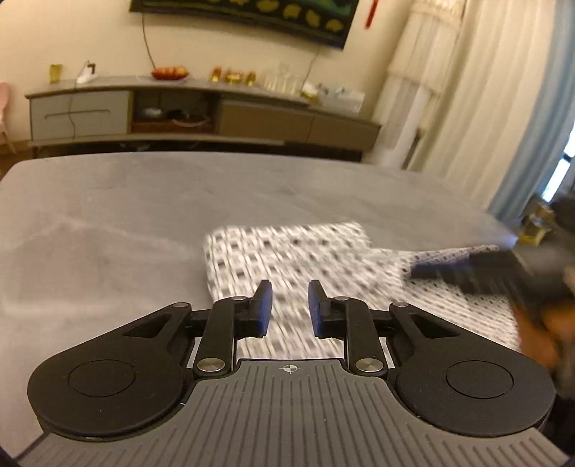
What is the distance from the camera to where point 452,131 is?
5.900 feet

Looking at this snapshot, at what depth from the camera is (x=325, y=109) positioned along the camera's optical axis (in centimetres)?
175.9

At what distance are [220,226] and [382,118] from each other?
6.501 feet

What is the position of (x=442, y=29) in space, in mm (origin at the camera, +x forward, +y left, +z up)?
(1411, -1119, 1476)

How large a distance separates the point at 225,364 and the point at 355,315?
0.153 ft

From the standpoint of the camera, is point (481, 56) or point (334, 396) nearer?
point (334, 396)

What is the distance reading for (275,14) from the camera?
132.7 cm

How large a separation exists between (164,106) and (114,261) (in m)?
1.51

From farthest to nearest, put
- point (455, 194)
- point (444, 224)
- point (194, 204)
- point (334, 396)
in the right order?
point (455, 194)
point (444, 224)
point (194, 204)
point (334, 396)

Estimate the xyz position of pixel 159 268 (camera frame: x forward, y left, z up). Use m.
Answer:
(0.263, 0.150, -0.050)

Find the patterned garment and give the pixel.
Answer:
(287, 255)

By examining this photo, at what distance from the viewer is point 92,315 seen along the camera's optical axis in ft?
0.61

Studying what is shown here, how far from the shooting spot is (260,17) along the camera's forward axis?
1306mm

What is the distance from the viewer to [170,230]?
12.38 inches

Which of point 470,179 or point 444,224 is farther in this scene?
point 470,179

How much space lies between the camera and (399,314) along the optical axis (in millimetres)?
84

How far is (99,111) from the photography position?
1038 millimetres

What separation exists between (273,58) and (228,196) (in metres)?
1.64
